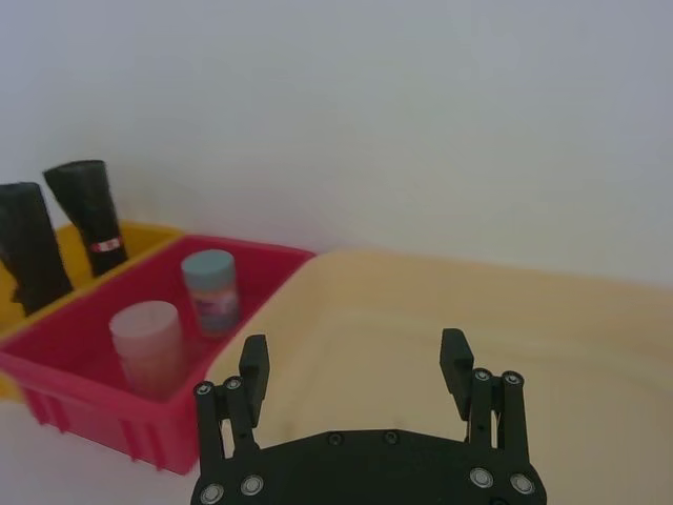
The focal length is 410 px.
Input: Tell me how far into the scene the spot at pixel (31, 407) sits, measured from the camera. (Unit: millimeters) A rough figure will do.
Output: 309
Input: Which is the far one, the spot at pixel (613, 219) or the spot at pixel (575, 479)?
Output: spot at pixel (613, 219)
Input: Let me know the depth of the spot at pixel (473, 432). (Unit: millimeters) A rough figure will do.
Output: 131
